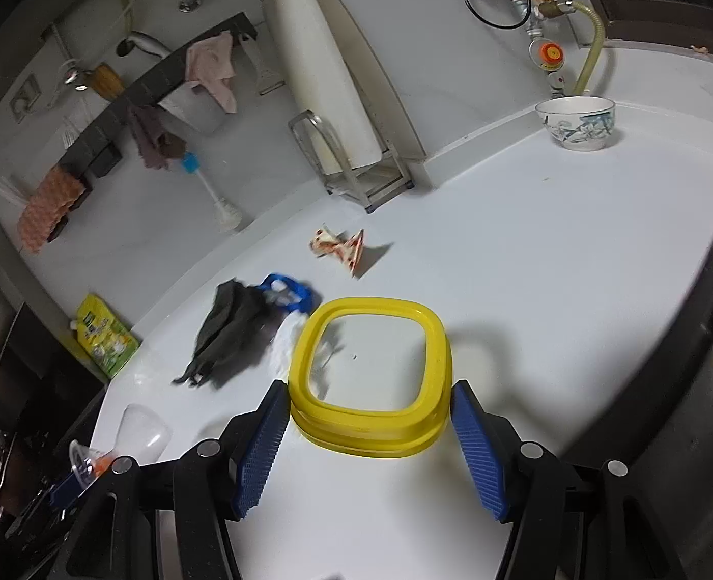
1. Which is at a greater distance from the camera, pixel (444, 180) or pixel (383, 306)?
It would be pixel (444, 180).
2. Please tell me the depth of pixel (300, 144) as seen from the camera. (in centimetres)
54.1 cm or so.
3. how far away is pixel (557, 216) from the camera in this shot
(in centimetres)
Roughly 23.7 cm from the viewpoint.
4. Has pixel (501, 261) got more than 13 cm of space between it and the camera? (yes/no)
yes
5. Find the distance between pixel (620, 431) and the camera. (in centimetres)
Somewhere near 9.9 cm.
